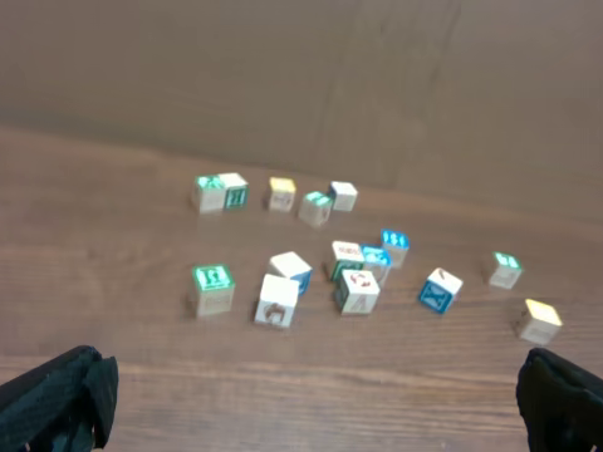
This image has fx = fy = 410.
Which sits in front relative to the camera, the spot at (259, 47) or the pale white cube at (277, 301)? the pale white cube at (277, 301)
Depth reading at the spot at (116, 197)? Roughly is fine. around 46cm
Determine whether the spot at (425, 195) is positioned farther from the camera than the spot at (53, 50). yes
